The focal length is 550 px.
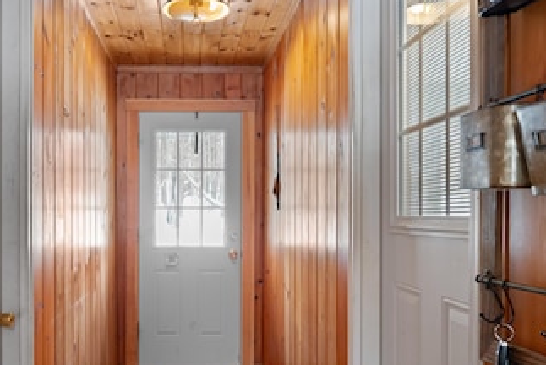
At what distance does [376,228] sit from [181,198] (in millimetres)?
2503

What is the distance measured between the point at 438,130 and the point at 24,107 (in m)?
1.31

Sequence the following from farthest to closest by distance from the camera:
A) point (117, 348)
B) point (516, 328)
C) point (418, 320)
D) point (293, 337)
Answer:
1. point (117, 348)
2. point (293, 337)
3. point (418, 320)
4. point (516, 328)

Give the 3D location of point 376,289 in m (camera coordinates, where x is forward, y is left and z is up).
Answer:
(1.95, -0.35, -0.38)

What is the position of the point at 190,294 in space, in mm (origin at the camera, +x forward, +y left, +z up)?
(4204, 659, -886)

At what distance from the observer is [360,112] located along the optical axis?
1.99 m

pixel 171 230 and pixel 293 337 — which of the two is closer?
pixel 293 337

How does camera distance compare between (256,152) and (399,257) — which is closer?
(399,257)

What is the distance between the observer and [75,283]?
2.54 meters

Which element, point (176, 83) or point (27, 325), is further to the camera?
point (176, 83)

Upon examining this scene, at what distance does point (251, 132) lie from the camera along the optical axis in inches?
168

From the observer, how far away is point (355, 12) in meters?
2.02

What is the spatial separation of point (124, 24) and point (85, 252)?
4.56ft

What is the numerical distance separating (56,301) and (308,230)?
126 cm

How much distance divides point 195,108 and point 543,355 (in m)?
3.48

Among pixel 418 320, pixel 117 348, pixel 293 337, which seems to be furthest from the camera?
pixel 117 348

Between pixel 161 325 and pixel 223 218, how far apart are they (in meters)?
0.97

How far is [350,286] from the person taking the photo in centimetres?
197

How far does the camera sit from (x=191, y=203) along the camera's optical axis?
4.24 m

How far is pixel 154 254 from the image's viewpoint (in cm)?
417

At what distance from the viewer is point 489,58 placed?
114 cm

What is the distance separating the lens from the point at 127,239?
161 inches

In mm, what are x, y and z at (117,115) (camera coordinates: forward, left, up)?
(4084, 1199, 511)
